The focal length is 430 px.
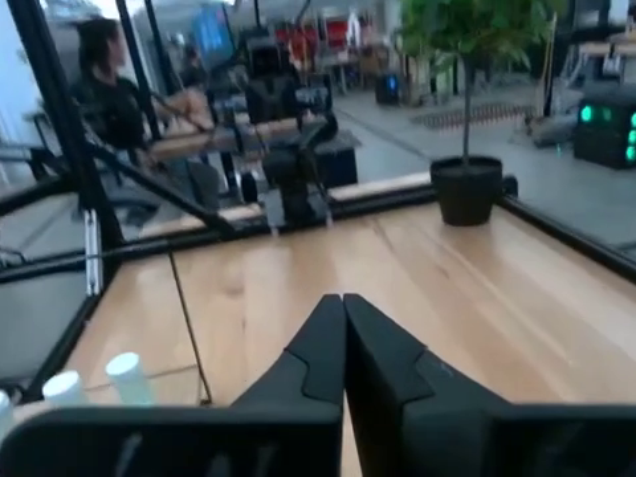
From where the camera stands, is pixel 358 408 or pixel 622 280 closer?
pixel 358 408

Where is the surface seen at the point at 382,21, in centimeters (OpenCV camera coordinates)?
(73.6, -249.3, 494.9)

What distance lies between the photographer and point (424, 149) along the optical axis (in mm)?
3647

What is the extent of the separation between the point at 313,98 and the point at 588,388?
0.51m

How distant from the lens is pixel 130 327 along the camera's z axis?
1.953 feet

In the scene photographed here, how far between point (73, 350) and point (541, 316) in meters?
0.60

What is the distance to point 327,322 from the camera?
8.7cm

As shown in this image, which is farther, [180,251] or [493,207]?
[180,251]

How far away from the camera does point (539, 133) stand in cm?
366.3

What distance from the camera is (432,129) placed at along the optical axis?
4.27 m

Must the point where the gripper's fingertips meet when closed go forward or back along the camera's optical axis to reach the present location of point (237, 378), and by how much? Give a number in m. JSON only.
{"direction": "forward", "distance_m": 0.362}

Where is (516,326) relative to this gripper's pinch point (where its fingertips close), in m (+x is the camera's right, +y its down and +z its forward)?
(0.215, 0.080, 0.378)

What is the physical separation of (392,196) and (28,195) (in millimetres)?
751

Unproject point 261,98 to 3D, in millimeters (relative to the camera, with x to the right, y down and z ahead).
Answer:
(-82, -202, 619)

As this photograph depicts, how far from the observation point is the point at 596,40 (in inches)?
140.10

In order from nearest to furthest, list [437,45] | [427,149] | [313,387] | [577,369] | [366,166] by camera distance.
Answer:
[313,387]
[577,369]
[437,45]
[366,166]
[427,149]

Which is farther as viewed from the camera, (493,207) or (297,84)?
(493,207)

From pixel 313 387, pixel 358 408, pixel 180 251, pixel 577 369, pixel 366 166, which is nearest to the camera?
pixel 313 387

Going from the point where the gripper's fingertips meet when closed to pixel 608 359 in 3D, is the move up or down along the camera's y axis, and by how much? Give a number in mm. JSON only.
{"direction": "down", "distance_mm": 100}

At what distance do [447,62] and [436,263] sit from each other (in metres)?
0.28

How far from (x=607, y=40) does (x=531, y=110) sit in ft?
3.96

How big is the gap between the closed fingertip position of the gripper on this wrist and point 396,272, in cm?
53.4

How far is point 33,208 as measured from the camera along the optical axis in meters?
0.90

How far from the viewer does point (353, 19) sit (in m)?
4.84

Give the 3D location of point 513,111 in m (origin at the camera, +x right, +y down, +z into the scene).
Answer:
(2.232, -1.448, 4.947)

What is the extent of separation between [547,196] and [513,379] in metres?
2.79

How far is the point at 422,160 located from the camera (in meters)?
3.33
